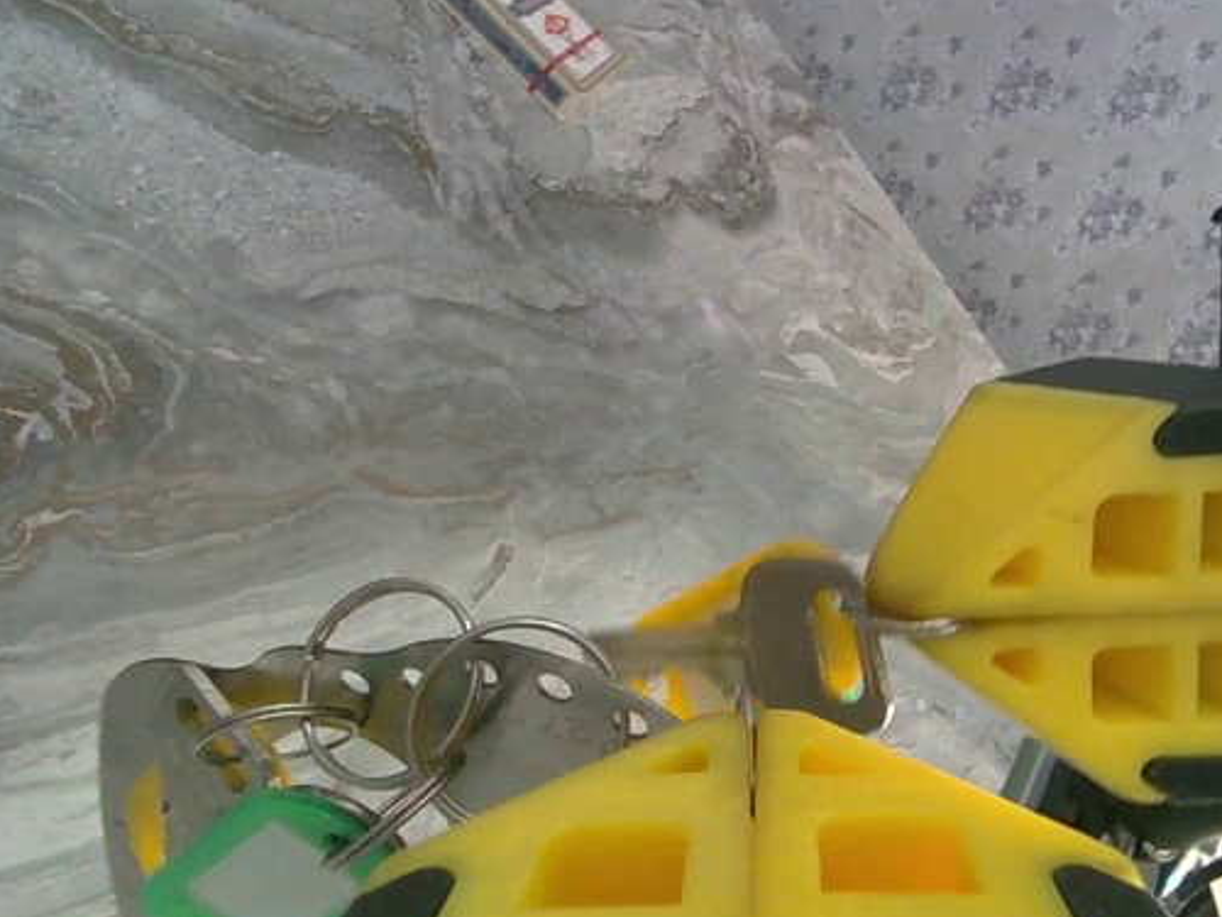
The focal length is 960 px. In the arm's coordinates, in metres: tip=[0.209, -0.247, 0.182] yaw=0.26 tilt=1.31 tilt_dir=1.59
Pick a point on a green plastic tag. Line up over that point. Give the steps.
Green plastic tag: at (245, 888)
Going straight down, the gripper lands: below the picture
Error right in the picture ≈ -0.023 m
Error up in the picture ≈ 0.000 m
Picture right, in the arm's axes = (cos(yaw), sin(yaw)) = (cos(0.26), sin(0.26)) = (0.966, 0.257)
Picture up, in the arm's axes = (-sin(yaw), cos(yaw)) = (-0.257, 0.966)
Move = error right * picture right + error up * picture up = -0.023 * (0.966, 0.257) + 0.000 * (-0.257, 0.966) = (-0.022, -0.006) m
New position = tip + move = (0.209, -0.247) + (-0.022, -0.006) = (0.187, -0.253) m
Length of the move = sqrt((-0.022)^2 + (-0.006)^2) = 0.023 m
Lined up already (within 0.02 m)? 0.023 >= 0.02, so no
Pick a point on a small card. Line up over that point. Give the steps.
Small card: at (519, 20)
Going straight down, the gripper lands: below the picture
Error right in the picture ≈ -0.012 m
Error up in the picture ≈ 0.380 m
Picture right, in the arm's axes = (cos(yaw), sin(yaw)) = (cos(0.26), sin(0.26)) = (0.966, 0.257)
Picture up, in the arm's axes = (-sin(yaw), cos(yaw)) = (-0.257, 0.966)
Move = error right * picture right + error up * picture up = -0.012 * (0.966, 0.257) + 0.380 * (-0.257, 0.966) = (-0.109, 0.364) m
New position = tip + move = (0.209, -0.247) + (-0.109, 0.364) = (0.100, 0.117) m
Length of the move = sqrt((-0.109)^2 + 0.364^2) = 0.380 m
Lined up already (within 0.02 m)? 0.380 >= 0.02, so no
